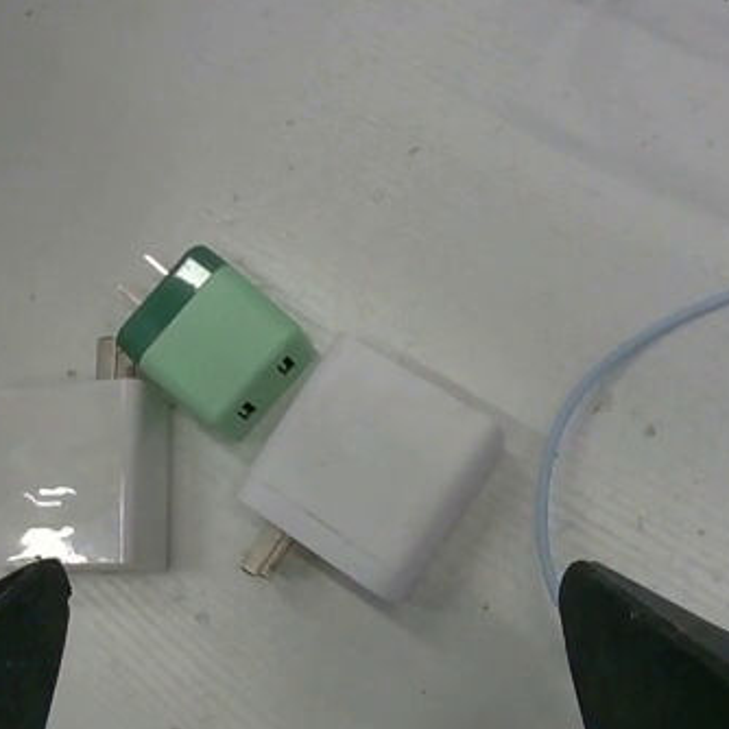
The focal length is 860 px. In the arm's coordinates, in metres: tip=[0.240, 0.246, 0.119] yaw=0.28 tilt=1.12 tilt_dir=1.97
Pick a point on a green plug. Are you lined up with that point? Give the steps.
Green plug: at (208, 337)
Where the gripper would land if lowered straight down: (403, 623)
Gap right in the image ≈ -0.052 m
Gap up in the image ≈ 0.081 m
Image right, in the arm's axes = (cos(yaw), sin(yaw)) = (cos(0.28), sin(0.28)) = (0.961, 0.276)
Image up, in the arm's axes = (-sin(yaw), cos(yaw)) = (-0.276, 0.961)
Move = gap right · image right + gap up · image up = -0.052 · (0.961, 0.276) + 0.081 · (-0.276, 0.961) = (-0.072, 0.063) m
Goal = tip + move = (0.240, 0.246) + (-0.072, 0.063) = (0.168, 0.309) m
Length of the move = √((-0.072)² + 0.063²) = 0.096 m
Lined up (within 0.02 m)? 0.096 ≥ 0.02, so no
